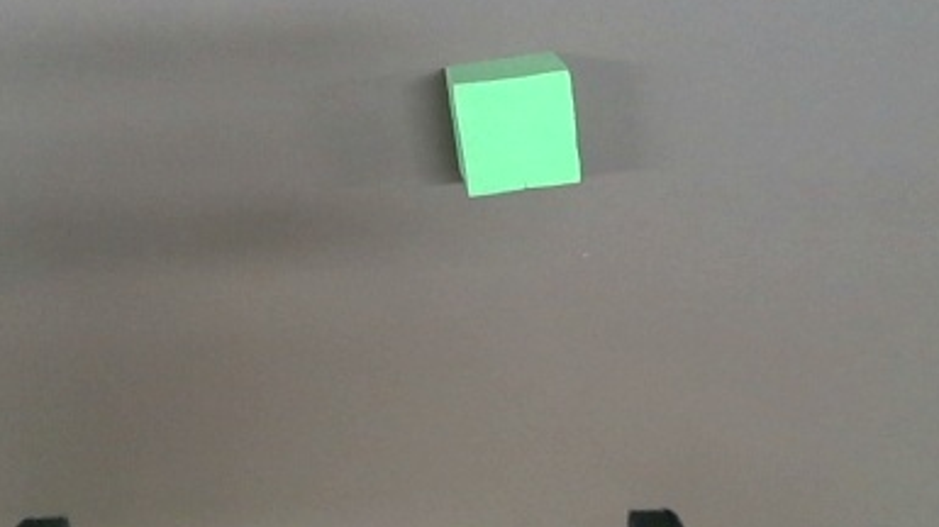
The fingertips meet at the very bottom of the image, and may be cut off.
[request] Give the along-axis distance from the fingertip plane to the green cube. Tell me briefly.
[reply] Still 32.3 centimetres.
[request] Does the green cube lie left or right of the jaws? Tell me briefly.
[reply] Looks like right.
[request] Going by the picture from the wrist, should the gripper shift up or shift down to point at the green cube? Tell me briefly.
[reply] Up, in the image.
